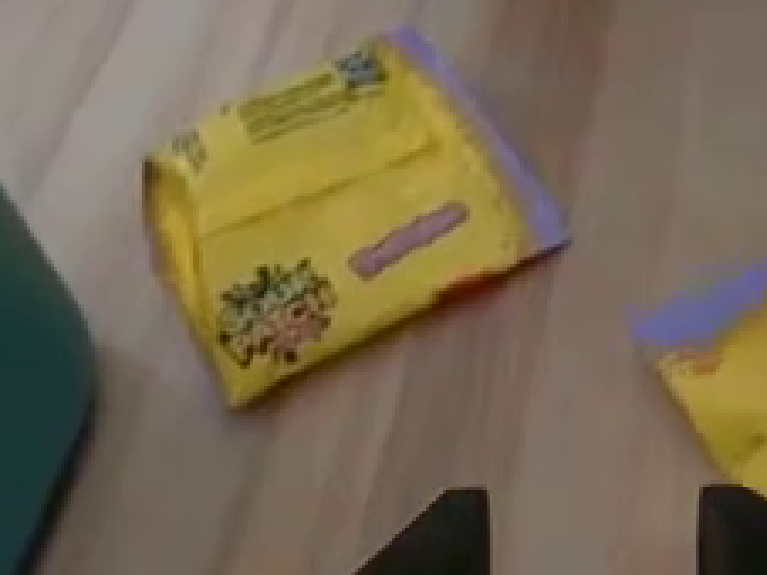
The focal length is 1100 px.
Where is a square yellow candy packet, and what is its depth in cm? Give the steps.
Location: (342, 201)
Edges: (172, 286), (490, 128)
Span in pixels = sqrt((490 - 172)^2 + (286 - 128)^2) = 355 px
True span ≈ 7.2 cm
Depth = focal length * true span / span in pixels = 1100 * 7.2 / 355 = 22.3 cm
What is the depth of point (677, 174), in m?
0.208
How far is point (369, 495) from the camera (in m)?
0.188
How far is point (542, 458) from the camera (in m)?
0.181
